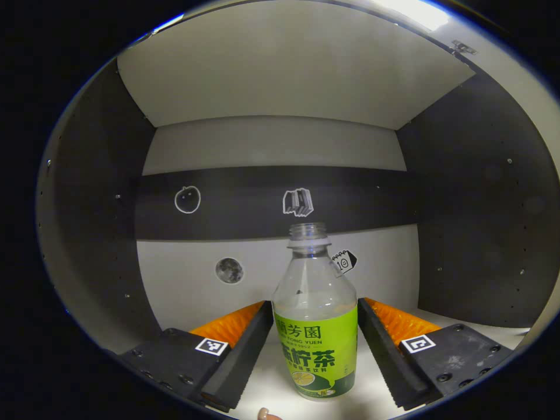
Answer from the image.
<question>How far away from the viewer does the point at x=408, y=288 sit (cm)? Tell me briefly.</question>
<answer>From the lens, the point at x=408, y=288 is about 25 centimeters away.</answer>
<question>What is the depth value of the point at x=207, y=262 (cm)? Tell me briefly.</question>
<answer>The distance between the lens and the point at x=207, y=262 is 24 centimeters.</answer>
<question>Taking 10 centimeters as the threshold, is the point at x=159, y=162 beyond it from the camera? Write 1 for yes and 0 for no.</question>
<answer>1</answer>
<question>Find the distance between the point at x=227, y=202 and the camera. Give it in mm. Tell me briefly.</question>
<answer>The depth of the point at x=227, y=202 is 256 millimeters.</answer>
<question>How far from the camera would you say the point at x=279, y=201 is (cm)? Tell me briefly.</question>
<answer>The point at x=279, y=201 lies at roughly 26 centimeters from the camera.</answer>
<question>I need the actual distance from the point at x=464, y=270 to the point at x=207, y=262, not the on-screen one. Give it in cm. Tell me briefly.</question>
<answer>A string stretched from the point at x=464, y=270 to the point at x=207, y=262 would measure 38 centimeters.</answer>
